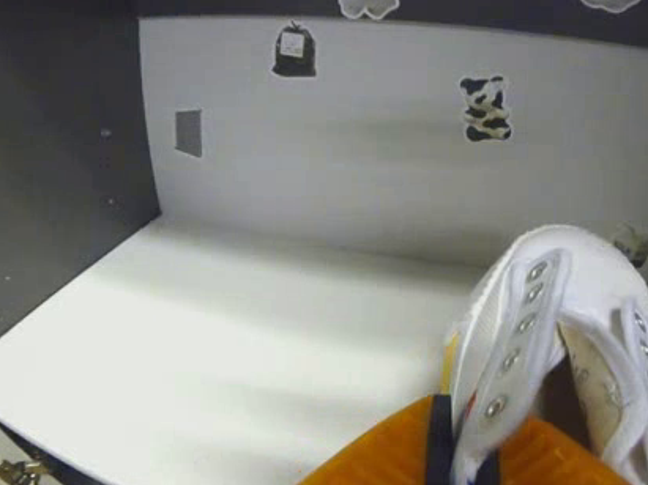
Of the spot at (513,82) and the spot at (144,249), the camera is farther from the spot at (144,249).
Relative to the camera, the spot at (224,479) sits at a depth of 23 cm.
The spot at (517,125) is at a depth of 32 cm.
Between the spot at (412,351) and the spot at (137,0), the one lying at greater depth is the spot at (137,0).
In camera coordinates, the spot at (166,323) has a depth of 34 cm.
